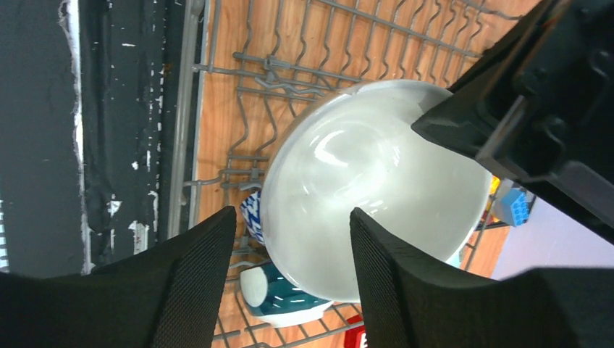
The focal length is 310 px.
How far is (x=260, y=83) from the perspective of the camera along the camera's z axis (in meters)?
0.317

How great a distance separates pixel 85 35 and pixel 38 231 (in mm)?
171

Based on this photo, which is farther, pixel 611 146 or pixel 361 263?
pixel 361 263

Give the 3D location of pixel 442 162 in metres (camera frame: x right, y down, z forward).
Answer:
(0.076, -0.005, 0.171)

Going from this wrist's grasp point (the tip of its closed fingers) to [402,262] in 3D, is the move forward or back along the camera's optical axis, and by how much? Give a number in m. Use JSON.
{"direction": "back", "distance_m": 0.067}

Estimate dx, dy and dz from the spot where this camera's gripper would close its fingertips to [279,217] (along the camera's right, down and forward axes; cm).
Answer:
(-0.7, 0.4, 1.4)

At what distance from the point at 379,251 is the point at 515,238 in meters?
0.778

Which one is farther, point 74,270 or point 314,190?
point 74,270

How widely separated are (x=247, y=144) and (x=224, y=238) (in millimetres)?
215

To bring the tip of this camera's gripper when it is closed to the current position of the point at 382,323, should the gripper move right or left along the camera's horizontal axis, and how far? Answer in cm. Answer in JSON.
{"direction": "right", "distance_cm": 2.8}

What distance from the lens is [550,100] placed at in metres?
0.074

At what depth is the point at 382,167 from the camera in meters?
0.188

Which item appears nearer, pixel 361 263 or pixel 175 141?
pixel 361 263

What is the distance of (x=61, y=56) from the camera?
0.769 ft

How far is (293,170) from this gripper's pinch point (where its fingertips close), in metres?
0.030

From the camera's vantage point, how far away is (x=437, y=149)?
0.169 meters

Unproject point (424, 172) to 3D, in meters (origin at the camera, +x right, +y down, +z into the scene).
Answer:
(0.070, 0.000, 0.180)

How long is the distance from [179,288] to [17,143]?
251 millimetres

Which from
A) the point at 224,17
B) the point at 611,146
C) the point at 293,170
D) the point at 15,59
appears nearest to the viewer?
the point at 611,146

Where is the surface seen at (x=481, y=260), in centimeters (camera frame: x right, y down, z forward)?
(39.8, 19.8, 69.1)

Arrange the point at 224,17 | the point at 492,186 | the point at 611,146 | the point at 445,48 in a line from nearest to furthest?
the point at 611,146, the point at 224,17, the point at 445,48, the point at 492,186

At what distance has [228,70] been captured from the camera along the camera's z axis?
0.271 m

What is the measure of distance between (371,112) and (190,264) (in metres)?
0.116

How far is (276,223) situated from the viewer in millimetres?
160

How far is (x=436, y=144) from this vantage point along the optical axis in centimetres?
16.9

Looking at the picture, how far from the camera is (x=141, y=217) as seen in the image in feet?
1.013

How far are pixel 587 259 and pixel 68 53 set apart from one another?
0.857 m
